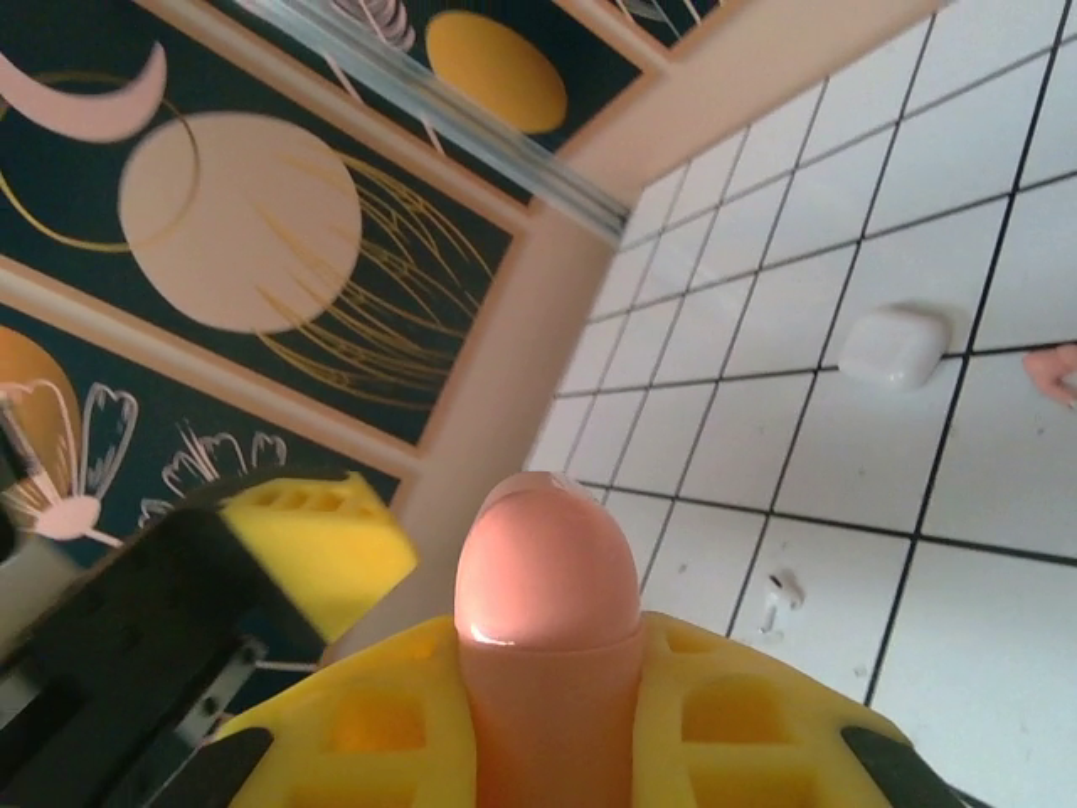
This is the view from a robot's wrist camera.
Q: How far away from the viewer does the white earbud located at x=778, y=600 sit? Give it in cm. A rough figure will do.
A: 38
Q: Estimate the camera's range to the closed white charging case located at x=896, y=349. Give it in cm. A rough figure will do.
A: 36
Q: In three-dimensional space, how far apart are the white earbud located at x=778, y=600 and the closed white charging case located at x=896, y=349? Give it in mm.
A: 154
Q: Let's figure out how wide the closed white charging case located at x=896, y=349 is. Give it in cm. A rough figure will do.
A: 5
